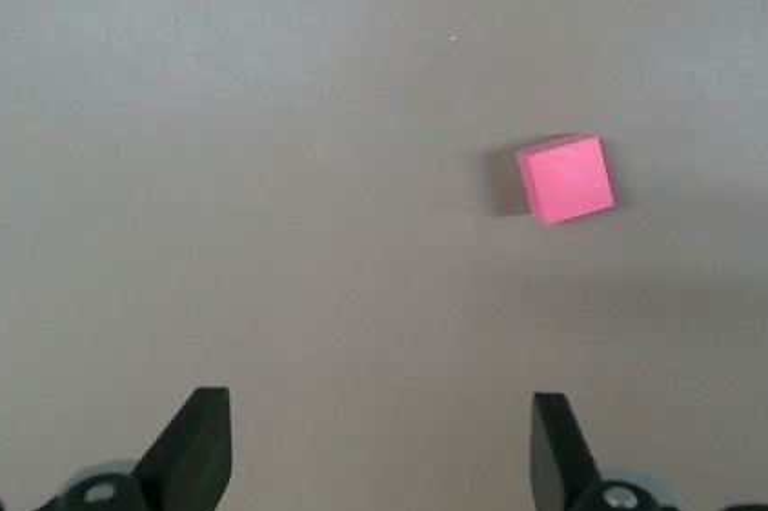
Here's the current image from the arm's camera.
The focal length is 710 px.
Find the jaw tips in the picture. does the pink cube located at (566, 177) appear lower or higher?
The pink cube located at (566, 177) is higher in the picture.
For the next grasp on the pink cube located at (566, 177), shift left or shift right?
My answer: right.
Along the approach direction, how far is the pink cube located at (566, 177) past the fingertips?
41.5 cm.
